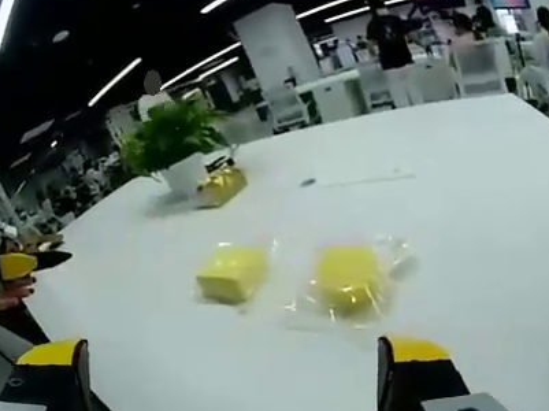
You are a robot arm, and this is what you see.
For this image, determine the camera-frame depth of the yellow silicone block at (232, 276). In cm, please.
39.7 centimeters
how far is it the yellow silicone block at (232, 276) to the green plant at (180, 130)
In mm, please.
627 millimeters
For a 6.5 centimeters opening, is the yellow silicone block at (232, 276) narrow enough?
No
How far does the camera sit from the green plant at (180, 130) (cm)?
88.7 centimeters
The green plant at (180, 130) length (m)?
0.372 meters
